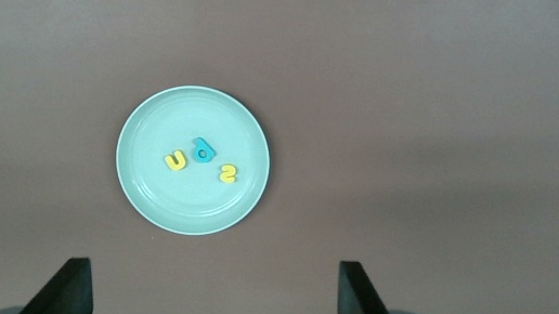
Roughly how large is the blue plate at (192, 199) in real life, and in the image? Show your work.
Actual size ≈ 19.8 cm
Edge pixels: (139, 106), (246, 213)
Size in the image = √((246 − 139)² + (213 − 106)²) = 151 px
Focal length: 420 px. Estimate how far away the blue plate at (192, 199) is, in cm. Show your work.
Depth = focal length × actual size / size in the image = 420 × 19.8 / 151 = 55.1 cm
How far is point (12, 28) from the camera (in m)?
0.549
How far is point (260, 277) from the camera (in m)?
0.591
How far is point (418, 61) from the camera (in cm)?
54.3
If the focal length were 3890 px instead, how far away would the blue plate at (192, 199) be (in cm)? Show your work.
Depth = focal length × actual size / size in the image = 3890 × 19.8 / 151 = 510.1 cm
